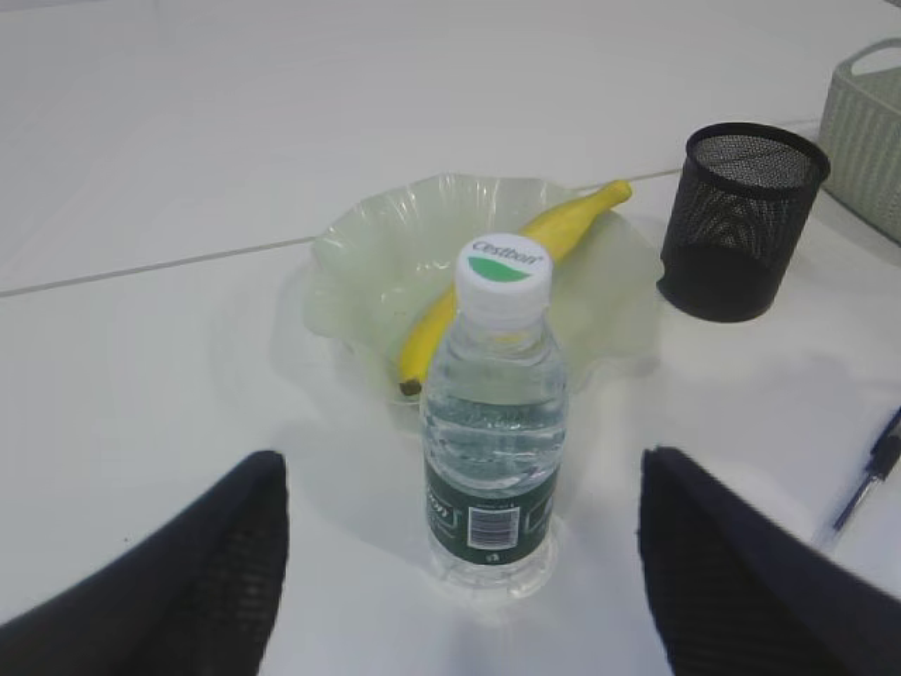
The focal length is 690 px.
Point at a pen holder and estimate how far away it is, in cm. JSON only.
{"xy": [741, 220], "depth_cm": 41.4}
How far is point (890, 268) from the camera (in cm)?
50.4
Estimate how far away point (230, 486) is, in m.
0.102
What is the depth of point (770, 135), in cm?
44.9
